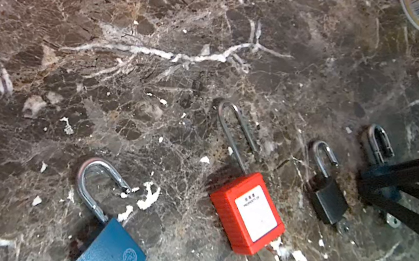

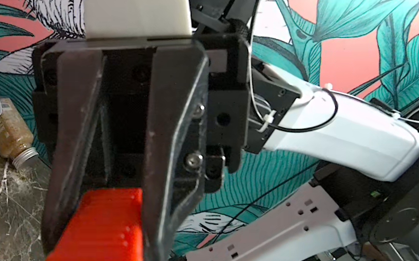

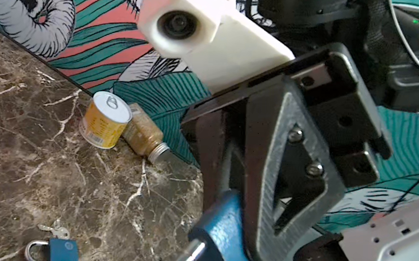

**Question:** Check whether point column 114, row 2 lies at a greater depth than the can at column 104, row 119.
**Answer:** yes

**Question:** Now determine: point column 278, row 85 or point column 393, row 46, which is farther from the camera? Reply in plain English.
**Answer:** I think point column 393, row 46.

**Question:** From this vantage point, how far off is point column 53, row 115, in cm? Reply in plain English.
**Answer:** 54.1 centimetres, roughly.

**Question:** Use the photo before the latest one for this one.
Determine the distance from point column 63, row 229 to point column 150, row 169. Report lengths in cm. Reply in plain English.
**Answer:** That's roughly 2.8 centimetres.

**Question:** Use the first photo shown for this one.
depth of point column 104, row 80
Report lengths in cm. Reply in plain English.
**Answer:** Roughly 23.8 centimetres.

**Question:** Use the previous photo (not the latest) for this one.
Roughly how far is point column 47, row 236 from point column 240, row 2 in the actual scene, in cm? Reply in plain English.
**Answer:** Somewhere around 17.9 centimetres.

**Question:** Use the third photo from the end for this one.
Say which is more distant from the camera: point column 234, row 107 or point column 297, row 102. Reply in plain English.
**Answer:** Point column 297, row 102 is the more distant one.

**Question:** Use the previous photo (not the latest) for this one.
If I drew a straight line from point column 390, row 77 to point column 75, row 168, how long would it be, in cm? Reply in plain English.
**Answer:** About 78.9 centimetres.

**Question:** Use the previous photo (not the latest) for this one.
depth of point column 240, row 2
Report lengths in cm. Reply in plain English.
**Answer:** Somewhere near 21.7 centimetres.

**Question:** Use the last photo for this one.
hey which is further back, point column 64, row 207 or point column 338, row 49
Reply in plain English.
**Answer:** Probably point column 64, row 207.

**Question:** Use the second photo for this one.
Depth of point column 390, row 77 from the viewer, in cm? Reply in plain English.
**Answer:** Estimated at 77.9 centimetres.

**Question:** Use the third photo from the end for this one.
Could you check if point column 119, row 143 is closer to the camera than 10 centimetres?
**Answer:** no

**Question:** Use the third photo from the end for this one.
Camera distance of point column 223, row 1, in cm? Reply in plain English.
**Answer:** 32.7 centimetres, roughly.

